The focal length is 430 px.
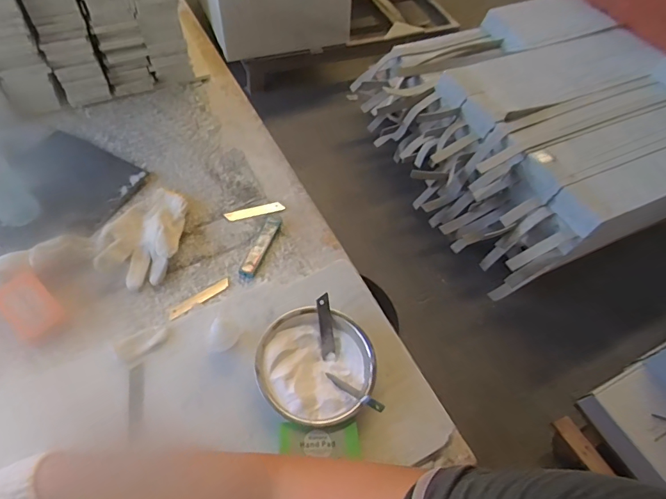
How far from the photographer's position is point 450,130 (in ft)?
6.456

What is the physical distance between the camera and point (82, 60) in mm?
767

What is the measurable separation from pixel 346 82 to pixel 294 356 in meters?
2.347

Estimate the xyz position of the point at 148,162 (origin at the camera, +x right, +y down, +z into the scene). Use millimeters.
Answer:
(-345, -162, 779)

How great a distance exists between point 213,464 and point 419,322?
54.78 inches

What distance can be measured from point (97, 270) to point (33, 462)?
0.968 feet

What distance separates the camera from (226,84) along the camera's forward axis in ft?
3.066

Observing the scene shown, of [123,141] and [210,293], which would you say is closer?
[210,293]

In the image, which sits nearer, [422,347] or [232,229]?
[232,229]

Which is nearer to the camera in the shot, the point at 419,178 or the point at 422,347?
the point at 422,347

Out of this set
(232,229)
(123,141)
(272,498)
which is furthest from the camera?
(123,141)

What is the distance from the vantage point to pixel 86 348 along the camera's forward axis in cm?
56.0

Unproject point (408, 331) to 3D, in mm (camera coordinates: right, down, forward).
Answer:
(297, 325, 1693)

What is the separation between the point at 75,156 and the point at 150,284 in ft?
1.059

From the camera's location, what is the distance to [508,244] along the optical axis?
5.770 ft

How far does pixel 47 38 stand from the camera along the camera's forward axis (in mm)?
711

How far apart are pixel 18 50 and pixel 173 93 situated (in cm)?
27.7

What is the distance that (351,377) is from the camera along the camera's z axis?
0.552 meters

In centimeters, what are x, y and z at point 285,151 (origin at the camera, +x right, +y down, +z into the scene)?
(-23.7, -48.5, 209.0)

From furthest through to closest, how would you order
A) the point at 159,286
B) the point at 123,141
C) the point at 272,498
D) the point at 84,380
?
the point at 123,141 > the point at 159,286 > the point at 84,380 > the point at 272,498

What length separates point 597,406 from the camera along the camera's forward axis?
1378 millimetres

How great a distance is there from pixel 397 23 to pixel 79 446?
271.3 cm

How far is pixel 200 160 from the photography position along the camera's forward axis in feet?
2.625
